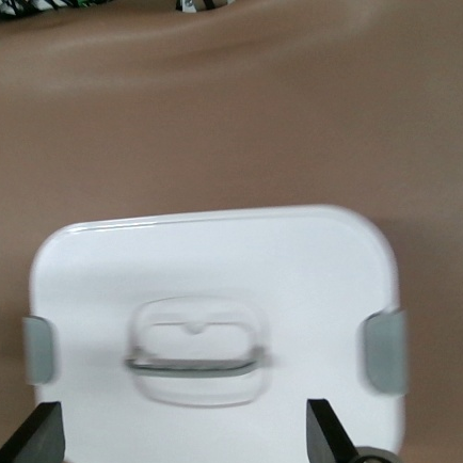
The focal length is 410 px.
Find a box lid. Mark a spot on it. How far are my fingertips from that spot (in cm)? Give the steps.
Where the fingertips would meet: pixel (185, 408), depth ~ 16.4 cm
Box lid: pixel (210, 267), depth ~ 35.3 cm
Ahead = object depth - fingertip depth = 35.3 - 16.4 = 18.9 cm
Right of the fingertips ~ 0.9 cm
Down from the fingertips ~ -5.2 cm
Straight-line distance = sqrt(ahead**2 + right**2 + down**2) = sqrt(18.9**2 + 0.9**2 + (-5.2)**2) = 19.6 cm
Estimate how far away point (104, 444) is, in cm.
38.4
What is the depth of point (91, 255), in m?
0.378
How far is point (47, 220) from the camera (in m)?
0.561
